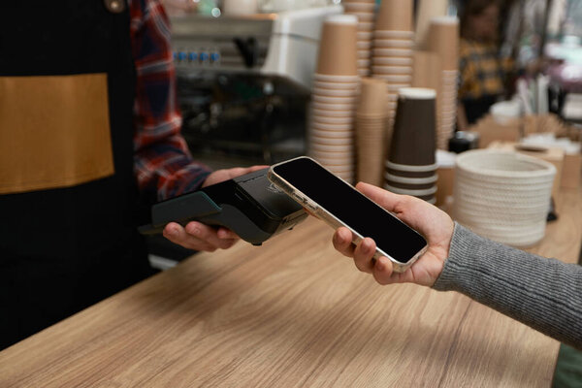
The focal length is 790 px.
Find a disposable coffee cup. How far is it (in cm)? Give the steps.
Location: (414, 127)
Endpoints: (410, 164), (418, 87)
Size in pixels = √((418 - 410)² + (164 - 87)²) = 77 px
Physical size ≈ 11.1 cm
Distance = focal length · physical size / size in pixels = 790 · 11.1 / 77 = 113.9 cm
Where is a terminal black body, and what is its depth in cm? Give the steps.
Location: (232, 208)
Endpoints: (152, 211), (302, 208)
Size in pixels = √((302 - 152)² + (211 - 208)²) = 150 px
Physical size ≈ 16.4 cm
Distance = focal length · physical size / size in pixels = 790 · 16.4 / 150 = 86.4 cm
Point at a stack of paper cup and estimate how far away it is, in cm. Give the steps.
Location: (336, 98)
Endpoints: (334, 172), (339, 15)
Size in pixels = √((339 - 334)² + (172 - 15)²) = 157 px
Physical size ≈ 24.2 cm
Distance = focal length · physical size / size in pixels = 790 · 24.2 / 157 = 121.8 cm
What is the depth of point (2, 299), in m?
1.005
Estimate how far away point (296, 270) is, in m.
0.999
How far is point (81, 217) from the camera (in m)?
1.036
